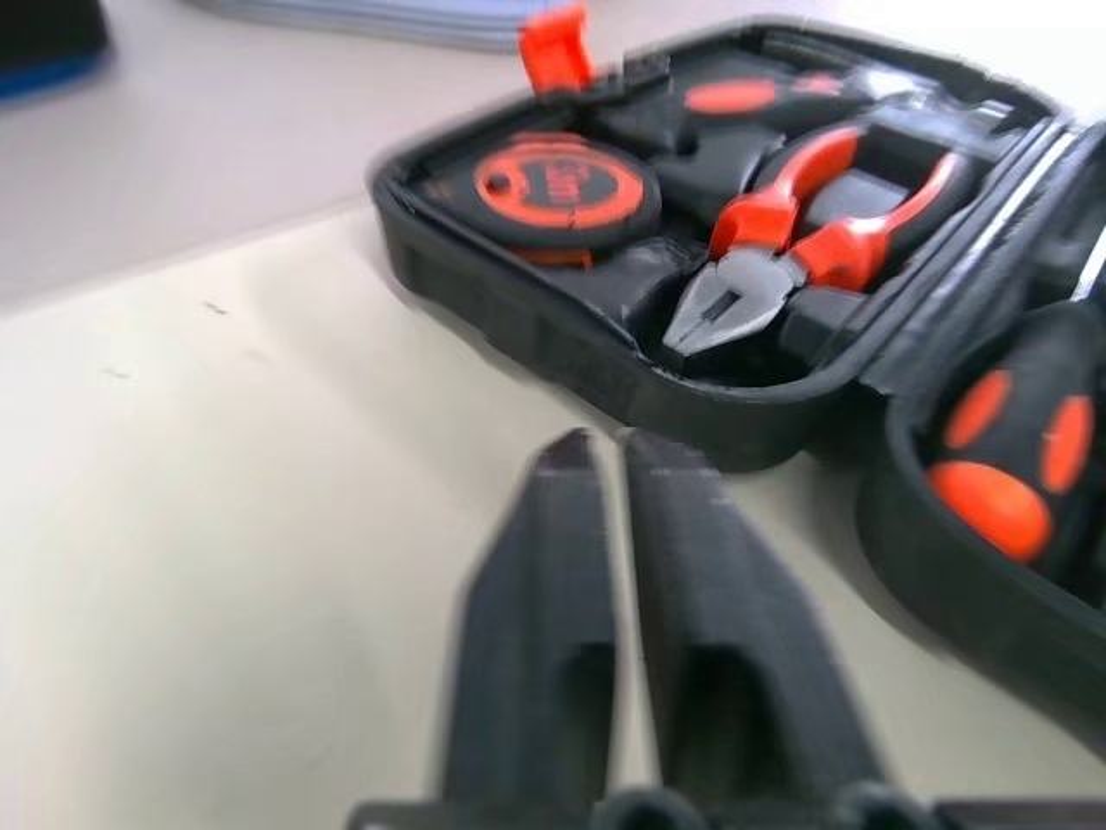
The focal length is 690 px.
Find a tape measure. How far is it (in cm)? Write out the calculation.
Pixel: (559, 197)
Edge pixels: (436, 198), (659, 198)
Apparent size = 659 - 436 = 223 px
Physical size ≈ 6.2 cm
Distance from the camera = focal length * physical size / apparent size = 690 * 6.2 / 223 = 19.2 cm
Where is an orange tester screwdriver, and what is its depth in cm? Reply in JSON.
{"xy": [1020, 433], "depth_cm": 13.3}
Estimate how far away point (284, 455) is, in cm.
14.9
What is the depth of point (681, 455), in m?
0.09
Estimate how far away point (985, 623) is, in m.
0.12
